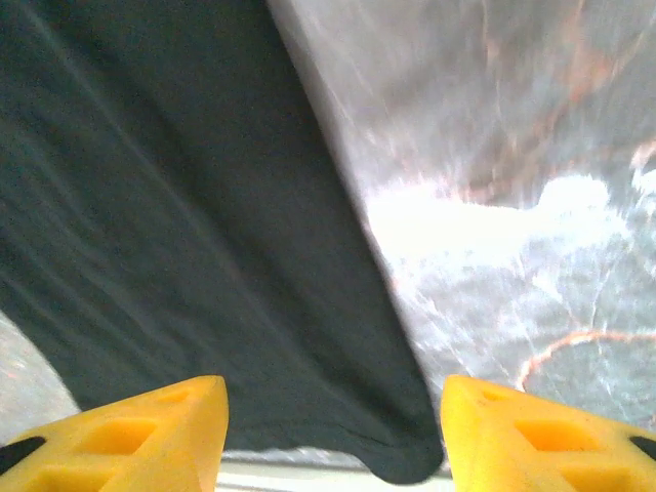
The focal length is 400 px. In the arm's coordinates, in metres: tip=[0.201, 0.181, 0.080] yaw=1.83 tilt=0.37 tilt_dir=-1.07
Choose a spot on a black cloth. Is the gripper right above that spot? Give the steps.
Black cloth: at (182, 241)
Spot straight below the gripper: (397, 253)
Offset right in the image ~ -0.094 m
Offset up in the image ~ -0.011 m (as if seen from straight overhead; perspective puts the point's pixel above the landing spot)
Image right, in the arm's axes = (cos(yaw), sin(yaw)) = (cos(1.83), sin(1.83)) = (-0.256, 0.967)
Image up, in the arm's axes = (-sin(yaw), cos(yaw)) = (-0.967, -0.256)
Move = offset right * image right + offset up * image up = -0.094 * (-0.256, 0.967) + (-0.011) * (-0.967, -0.256) = (0.035, -0.088) m
Target = tip + move = (0.201, 0.181) + (0.035, -0.088) = (0.236, 0.093) m
Length of the move = sqrt(0.035**2 + (-0.088)**2) = 0.095 m
Lined up (within 0.02 m)? 0.095 >= 0.02, so no
